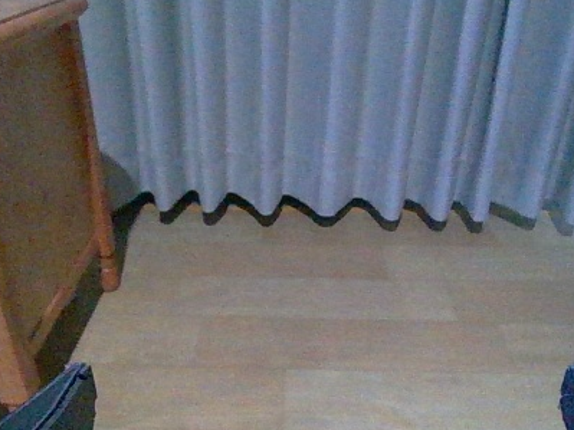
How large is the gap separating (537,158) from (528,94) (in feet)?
0.43

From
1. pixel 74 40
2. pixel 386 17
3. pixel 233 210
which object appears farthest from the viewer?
pixel 233 210

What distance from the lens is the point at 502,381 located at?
0.84 m

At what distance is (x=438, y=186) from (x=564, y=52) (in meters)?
0.33

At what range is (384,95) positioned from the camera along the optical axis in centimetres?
112.0

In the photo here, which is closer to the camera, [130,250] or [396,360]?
[396,360]

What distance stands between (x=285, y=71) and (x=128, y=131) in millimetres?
338

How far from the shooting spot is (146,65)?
3.504 feet

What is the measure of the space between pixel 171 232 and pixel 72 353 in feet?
1.36

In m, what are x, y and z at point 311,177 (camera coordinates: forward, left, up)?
(1.206, -0.050, 0.076)

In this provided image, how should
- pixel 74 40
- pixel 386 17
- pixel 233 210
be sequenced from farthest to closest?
pixel 233 210, pixel 386 17, pixel 74 40

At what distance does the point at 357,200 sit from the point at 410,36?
42.9 centimetres

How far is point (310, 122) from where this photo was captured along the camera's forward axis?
115.9 centimetres

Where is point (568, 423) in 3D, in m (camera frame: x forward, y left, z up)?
(0.097, -0.049, -0.036)

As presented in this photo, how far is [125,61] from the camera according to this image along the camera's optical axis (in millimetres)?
1094

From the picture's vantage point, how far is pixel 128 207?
1355 mm

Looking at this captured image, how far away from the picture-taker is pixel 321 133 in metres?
1.16

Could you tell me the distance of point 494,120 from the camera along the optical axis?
1.11 m

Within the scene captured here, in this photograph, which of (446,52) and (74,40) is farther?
(446,52)

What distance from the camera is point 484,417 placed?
77.9 centimetres

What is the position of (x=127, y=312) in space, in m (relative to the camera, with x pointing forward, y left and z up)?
(0.992, 0.281, -0.172)

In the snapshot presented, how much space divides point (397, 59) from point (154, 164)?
52.3cm
